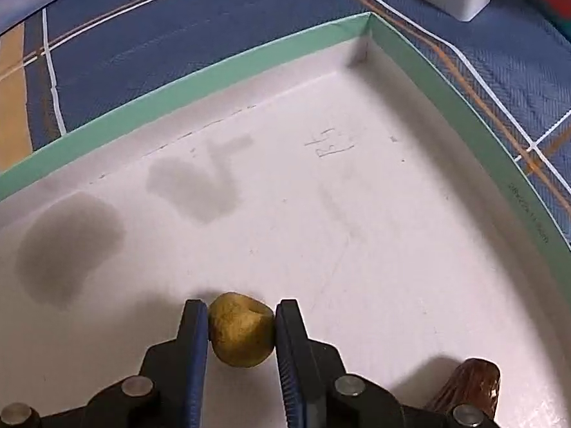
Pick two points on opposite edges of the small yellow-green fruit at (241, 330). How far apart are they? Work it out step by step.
Real size ~ 2.4 cm
Endpoints: (241, 294), (241, 367)
Size in the image = 367 - 294 = 73 px
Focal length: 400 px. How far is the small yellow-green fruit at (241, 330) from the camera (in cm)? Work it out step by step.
Distance = focal length * real size / size in the image = 400 * 2.4 / 73 = 13.2 cm
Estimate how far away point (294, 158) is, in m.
0.168
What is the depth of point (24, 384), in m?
0.144
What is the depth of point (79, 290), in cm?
15.9
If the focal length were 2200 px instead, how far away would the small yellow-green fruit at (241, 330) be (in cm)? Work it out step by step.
Distance = focal length * real size / size in the image = 2200 * 2.4 / 73 = 72.3 cm
